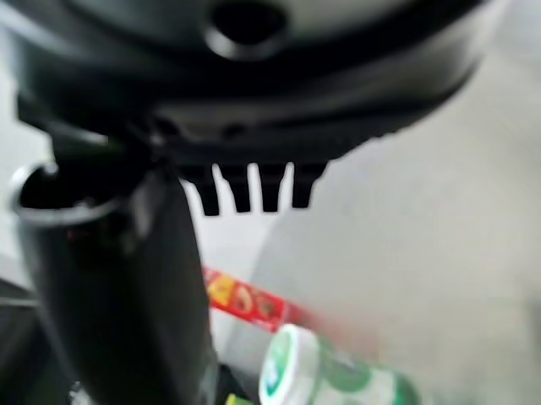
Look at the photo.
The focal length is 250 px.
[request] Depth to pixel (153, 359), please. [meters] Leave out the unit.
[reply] 0.062
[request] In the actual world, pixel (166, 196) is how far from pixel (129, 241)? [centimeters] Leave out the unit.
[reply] 1.5
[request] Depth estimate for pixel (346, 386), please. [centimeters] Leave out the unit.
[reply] 14.8
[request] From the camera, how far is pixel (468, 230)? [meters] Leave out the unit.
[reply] 0.187
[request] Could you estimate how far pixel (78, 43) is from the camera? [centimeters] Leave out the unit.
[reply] 4.1
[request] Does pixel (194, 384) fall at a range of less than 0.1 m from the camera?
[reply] yes
